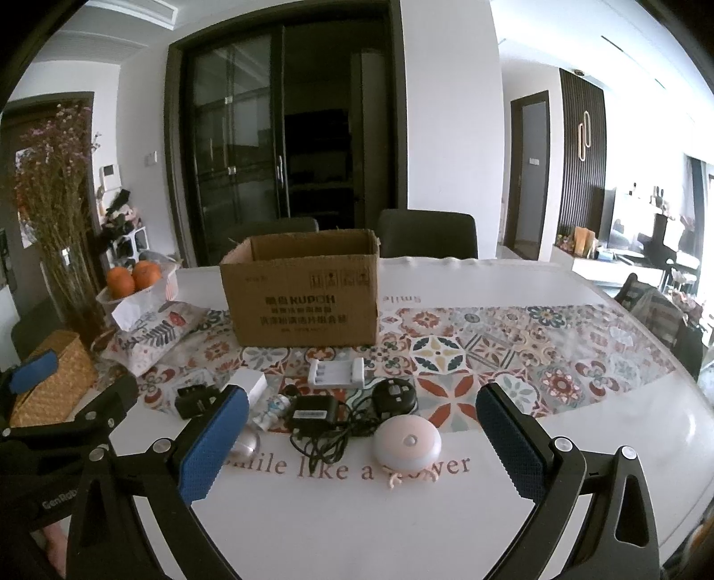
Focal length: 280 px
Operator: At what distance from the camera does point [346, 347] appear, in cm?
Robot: 42.7 cm
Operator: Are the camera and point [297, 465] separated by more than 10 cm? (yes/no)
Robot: Yes
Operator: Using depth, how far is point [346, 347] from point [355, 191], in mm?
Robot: 1465 mm
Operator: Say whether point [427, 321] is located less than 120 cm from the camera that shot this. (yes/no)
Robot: Yes
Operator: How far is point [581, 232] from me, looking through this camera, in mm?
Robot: 1896 mm
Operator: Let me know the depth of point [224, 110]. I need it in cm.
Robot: 126.7 cm
